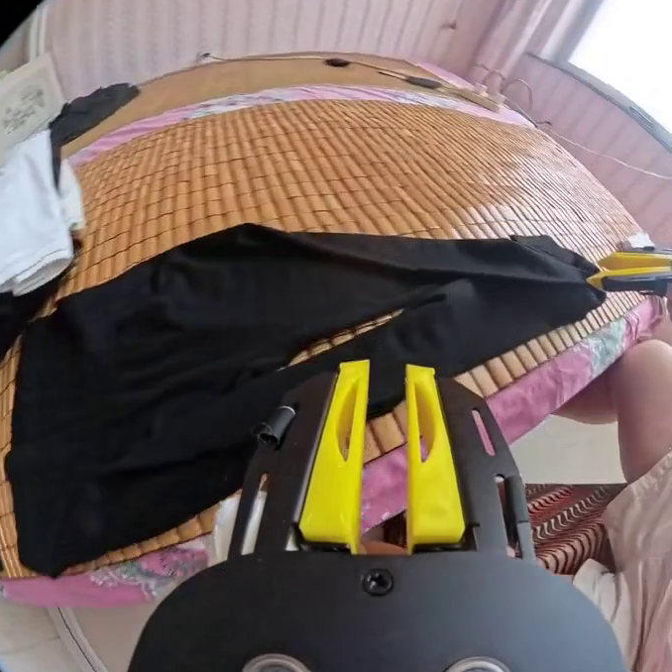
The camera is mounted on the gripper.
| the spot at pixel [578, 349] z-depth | 31.8 cm |
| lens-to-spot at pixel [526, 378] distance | 28.6 cm |
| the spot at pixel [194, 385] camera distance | 25.1 cm |
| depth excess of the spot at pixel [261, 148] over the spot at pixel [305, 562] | 44.7 cm |
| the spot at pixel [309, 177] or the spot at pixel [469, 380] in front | the spot at pixel [469, 380] |
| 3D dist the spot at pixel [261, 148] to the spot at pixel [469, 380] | 56.7 cm |
